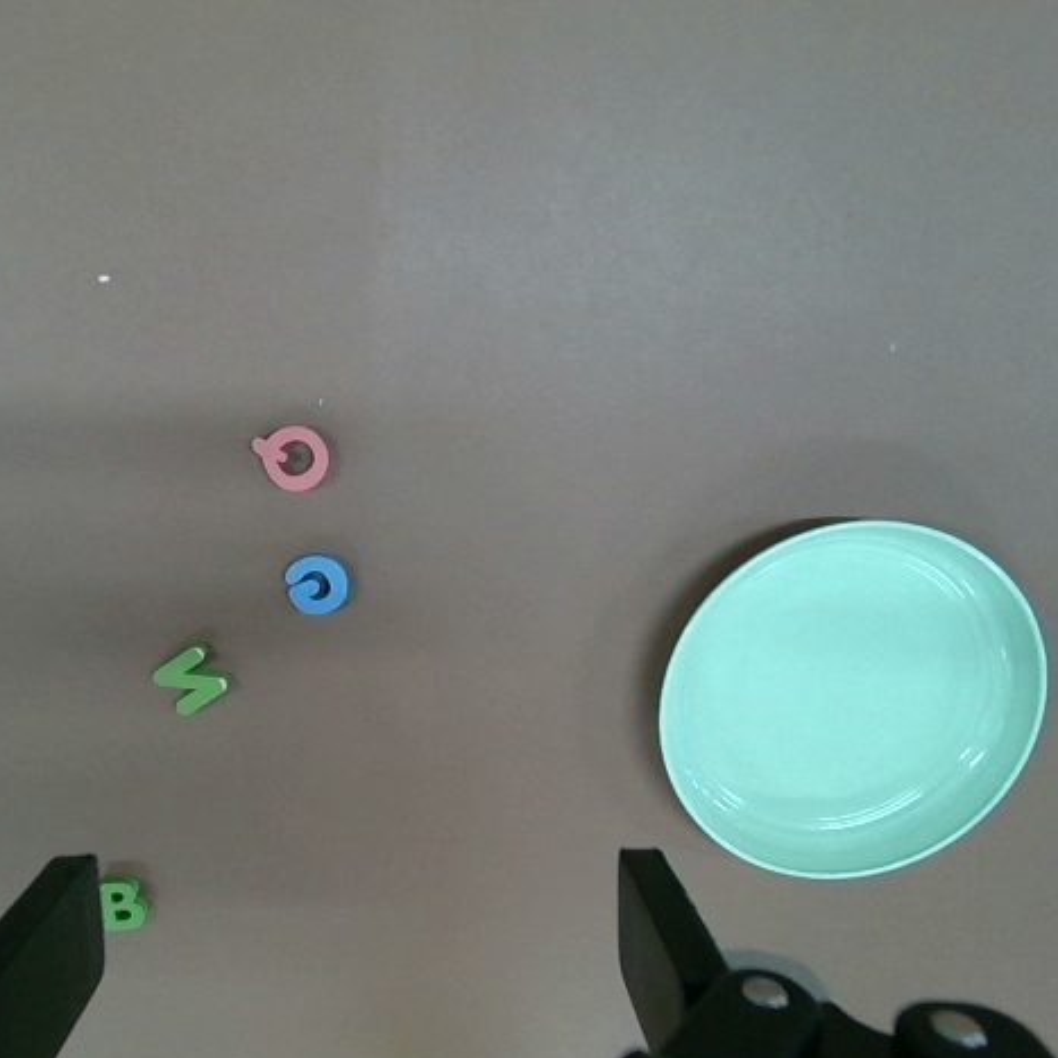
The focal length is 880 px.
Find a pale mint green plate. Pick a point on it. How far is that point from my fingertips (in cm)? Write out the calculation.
Where the fingertips would meet: at (359, 866), depth ≈ 16.4 cm
Pale mint green plate: at (852, 703), depth ≈ 46.9 cm
Forward = object depth − fingertip depth = 46.9 − 16.4 = 30.5 cm
Right of the fingertips ≈ 24.5 cm
Down from the fingertips ≈ 2.4 cm
Straight-line distance = √(forward² + right² + down²) = √(30.5² + 24.5² + 2.4²) = 39.2 cm
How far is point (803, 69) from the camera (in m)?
0.398
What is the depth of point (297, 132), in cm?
40.6
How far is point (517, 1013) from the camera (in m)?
0.521
